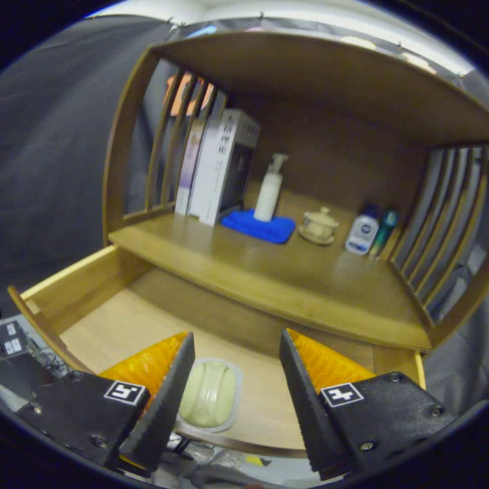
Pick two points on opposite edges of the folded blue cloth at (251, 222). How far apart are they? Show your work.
True size ~ 14.2 cm
Opposite edges: (224, 216), (292, 232)
Size in pixels = sqrt((292 - 224)**2 + (232 - 216)**2) = 70 px
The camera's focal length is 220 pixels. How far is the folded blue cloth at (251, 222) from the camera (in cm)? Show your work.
Distance = focal length * true size / size in pixels = 220 * 14.2 / 70 = 44.6 cm
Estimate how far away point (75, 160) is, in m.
0.838
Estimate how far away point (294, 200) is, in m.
0.526
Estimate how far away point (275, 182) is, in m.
0.478
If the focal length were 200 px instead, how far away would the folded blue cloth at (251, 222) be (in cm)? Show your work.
Distance = focal length * true size / size in pixels = 200 * 14.2 / 70 = 40.6 cm
